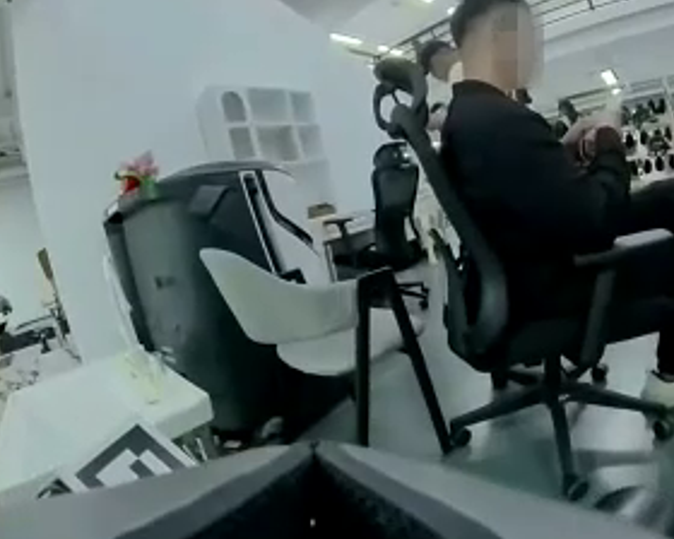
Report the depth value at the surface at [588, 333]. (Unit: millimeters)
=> 703 mm.
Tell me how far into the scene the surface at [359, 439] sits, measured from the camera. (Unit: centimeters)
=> 87.8 cm.
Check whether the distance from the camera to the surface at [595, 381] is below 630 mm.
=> No.
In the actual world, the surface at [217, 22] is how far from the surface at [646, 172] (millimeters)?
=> 5661 mm.
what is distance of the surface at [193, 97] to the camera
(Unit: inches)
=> 96.6 in.
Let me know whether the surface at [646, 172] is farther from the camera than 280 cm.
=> Yes.
